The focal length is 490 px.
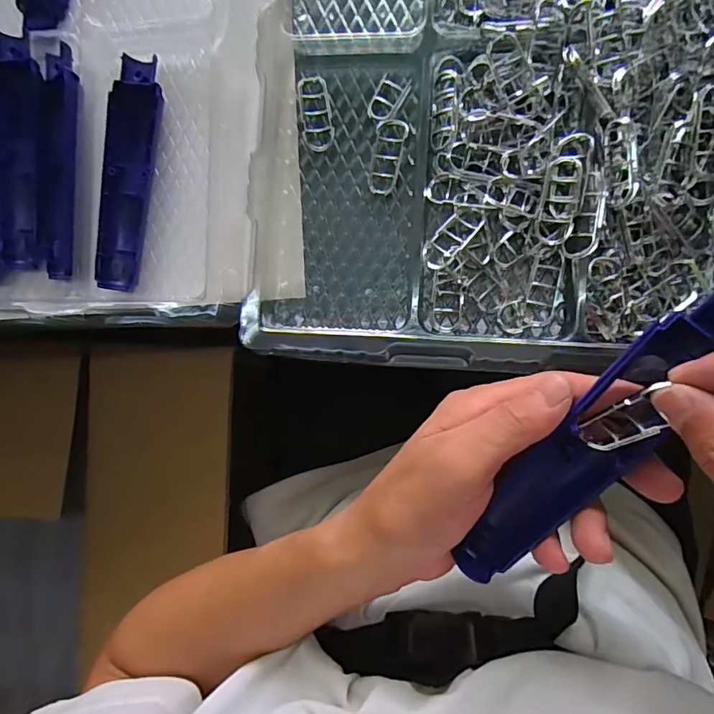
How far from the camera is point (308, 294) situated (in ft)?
1.162

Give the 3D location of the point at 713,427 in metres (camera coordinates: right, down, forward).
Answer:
(0.131, 0.026, 0.179)

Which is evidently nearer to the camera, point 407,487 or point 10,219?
point 407,487

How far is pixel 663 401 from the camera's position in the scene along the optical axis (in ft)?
0.643

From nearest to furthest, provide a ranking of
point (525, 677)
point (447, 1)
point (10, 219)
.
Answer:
point (525, 677)
point (447, 1)
point (10, 219)

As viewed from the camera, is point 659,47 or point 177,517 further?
point 177,517

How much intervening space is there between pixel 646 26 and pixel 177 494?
2.255ft

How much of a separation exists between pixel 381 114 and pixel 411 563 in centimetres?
29.4

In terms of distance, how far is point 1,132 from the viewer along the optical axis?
37.9 cm

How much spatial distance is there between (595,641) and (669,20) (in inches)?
14.57

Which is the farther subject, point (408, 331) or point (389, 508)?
point (408, 331)

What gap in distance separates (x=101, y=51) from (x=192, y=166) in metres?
0.115

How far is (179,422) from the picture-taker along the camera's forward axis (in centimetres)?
66.9

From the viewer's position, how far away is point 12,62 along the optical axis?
36.7cm

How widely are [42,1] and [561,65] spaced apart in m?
0.394

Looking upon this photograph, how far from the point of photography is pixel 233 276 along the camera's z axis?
0.354 meters

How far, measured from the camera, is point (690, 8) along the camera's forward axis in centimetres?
28.9

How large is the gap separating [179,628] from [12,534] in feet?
1.438

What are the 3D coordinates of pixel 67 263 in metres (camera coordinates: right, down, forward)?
(-0.215, -0.069, 0.364)

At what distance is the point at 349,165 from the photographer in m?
0.355

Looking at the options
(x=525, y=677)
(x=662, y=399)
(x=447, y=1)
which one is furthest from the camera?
(x=447, y=1)

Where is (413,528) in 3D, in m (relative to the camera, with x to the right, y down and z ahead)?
(0.025, 0.076, 0.218)

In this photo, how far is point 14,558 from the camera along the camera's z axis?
627 millimetres
